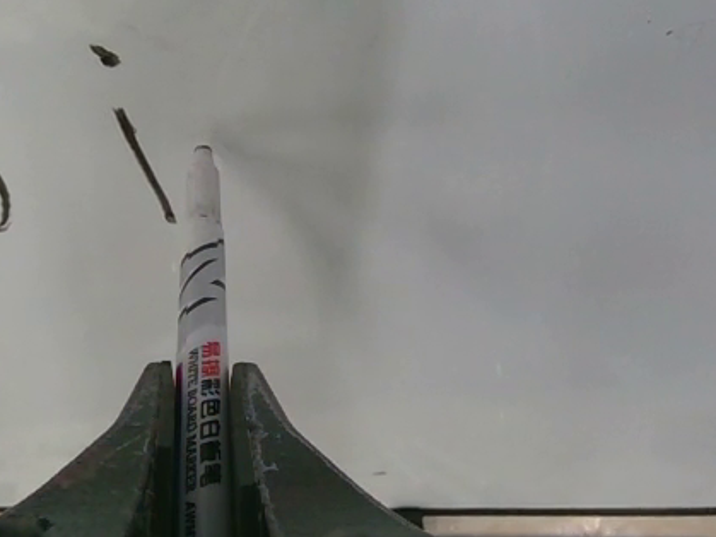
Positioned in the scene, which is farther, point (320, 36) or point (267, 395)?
point (320, 36)

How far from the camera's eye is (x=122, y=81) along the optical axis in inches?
6.90

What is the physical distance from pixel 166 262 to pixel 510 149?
0.345 feet

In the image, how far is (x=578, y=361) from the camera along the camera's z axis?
25.7cm

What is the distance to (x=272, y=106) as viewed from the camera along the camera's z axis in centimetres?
18.2

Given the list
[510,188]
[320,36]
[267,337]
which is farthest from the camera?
[267,337]

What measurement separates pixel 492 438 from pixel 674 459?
6.8 cm

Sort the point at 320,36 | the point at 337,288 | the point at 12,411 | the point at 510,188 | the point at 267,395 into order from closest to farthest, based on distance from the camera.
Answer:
1. the point at 267,395
2. the point at 320,36
3. the point at 510,188
4. the point at 337,288
5. the point at 12,411

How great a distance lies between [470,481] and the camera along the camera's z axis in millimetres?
324

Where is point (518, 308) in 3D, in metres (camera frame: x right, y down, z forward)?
(0.047, 0.012, 0.237)

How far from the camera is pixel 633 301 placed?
0.233 metres

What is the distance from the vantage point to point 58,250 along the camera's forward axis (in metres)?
0.220

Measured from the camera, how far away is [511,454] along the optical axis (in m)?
0.305

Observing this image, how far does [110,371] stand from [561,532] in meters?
0.220

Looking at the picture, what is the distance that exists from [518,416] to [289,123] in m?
0.153

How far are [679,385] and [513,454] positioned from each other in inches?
2.73

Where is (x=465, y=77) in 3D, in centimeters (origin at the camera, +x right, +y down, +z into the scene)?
(2.4, -4.4, 17.7)

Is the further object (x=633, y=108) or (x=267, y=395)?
(x=633, y=108)

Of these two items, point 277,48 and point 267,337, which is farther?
point 267,337

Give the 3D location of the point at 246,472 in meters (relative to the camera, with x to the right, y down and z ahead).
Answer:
(-0.014, 0.025, 0.089)

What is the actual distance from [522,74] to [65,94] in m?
0.110

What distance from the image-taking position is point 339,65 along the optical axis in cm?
17.4

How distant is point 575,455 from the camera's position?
30.4 centimetres
